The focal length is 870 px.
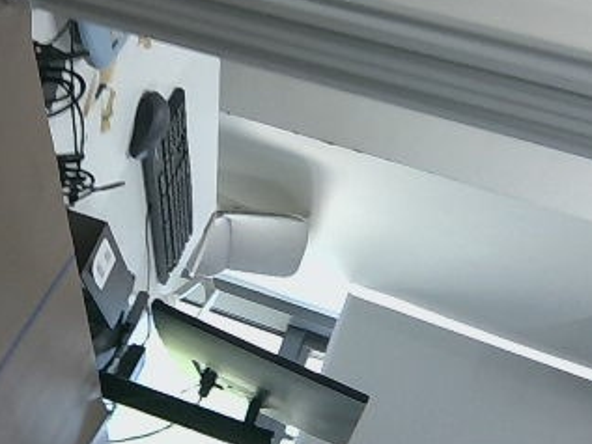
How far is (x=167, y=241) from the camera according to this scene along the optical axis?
158.4 centimetres

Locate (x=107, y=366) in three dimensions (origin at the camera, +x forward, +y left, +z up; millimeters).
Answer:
(1424, 312, -240)

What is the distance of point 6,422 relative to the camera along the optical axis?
0.888 meters

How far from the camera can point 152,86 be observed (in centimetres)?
129.0

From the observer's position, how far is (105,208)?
1.266 meters

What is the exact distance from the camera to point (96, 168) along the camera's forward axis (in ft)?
3.876

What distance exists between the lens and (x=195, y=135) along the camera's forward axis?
1.598 meters

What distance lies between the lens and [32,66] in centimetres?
69.0

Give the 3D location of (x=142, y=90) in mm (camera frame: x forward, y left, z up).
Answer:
(1250, 224, 193)

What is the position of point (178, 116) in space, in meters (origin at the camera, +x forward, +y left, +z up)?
(1.400, 0.191, 0.172)

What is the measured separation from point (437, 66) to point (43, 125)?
1.219 ft

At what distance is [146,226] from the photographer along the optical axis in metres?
1.491

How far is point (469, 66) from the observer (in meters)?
0.532

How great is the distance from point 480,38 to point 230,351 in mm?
749
